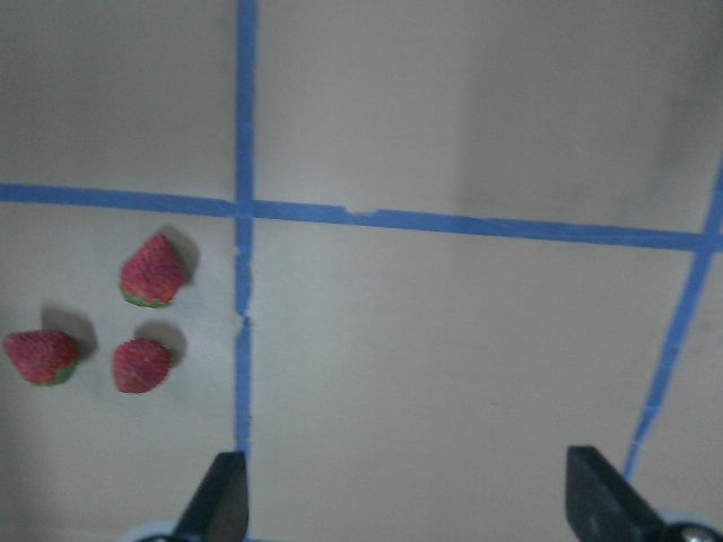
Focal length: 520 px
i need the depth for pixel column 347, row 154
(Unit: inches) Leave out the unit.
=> 11.0
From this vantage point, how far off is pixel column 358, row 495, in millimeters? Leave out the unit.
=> 363
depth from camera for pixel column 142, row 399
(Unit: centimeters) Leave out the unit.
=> 34.1
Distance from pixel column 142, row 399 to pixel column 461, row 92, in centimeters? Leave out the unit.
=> 27.1
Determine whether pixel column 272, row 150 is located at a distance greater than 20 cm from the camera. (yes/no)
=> yes
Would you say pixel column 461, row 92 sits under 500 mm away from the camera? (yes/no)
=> yes
